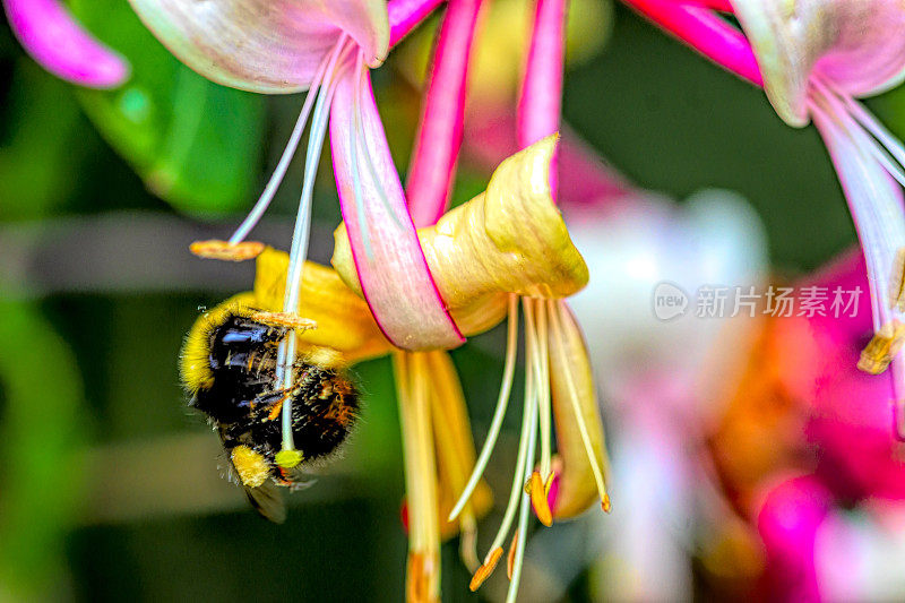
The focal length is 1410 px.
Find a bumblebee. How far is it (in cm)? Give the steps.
Pixel: (257, 399)
Edges: (209, 311), (304, 483)
Span in the image = sqrt((304 - 209)**2 + (483 - 311)**2) = 196 px
Physical span ~ 1.3 cm
Distance from the camera = focal length * physical span / span in the image = 1410 * 1.3 / 196 = 9.4 cm
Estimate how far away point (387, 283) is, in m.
0.087
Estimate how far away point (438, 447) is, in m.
0.106
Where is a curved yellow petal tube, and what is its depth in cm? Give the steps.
Pixel: (496, 246)
Edges: (355, 291), (561, 216)
Span in the image = sqrt((561 - 355)**2 + (291 - 216)**2) = 219 px
Physical span ~ 1.3 cm
Distance from the camera = focal length * physical span / span in the image = 1410 * 1.3 / 219 = 8.4 cm
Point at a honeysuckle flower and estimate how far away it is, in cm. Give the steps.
Pixel: (475, 303)
Edges: (434, 595), (462, 205)
Span in the image = sqrt((462 - 434)**2 + (595 - 205)**2) = 391 px
Physical span ~ 2.6 cm
Distance from the camera = focal length * physical span / span in the image = 1410 * 2.6 / 391 = 9.4 cm
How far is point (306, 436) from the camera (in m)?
0.095
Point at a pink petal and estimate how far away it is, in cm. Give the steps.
Pixel: (382, 227)
Edges: (342, 78), (421, 347)
Span in the image = sqrt((421 - 342)**2 + (347 - 78)**2) = 280 px
Physical span ~ 1.7 cm
Distance from the camera = focal length * physical span / span in the image = 1410 * 1.7 / 280 = 8.6 cm
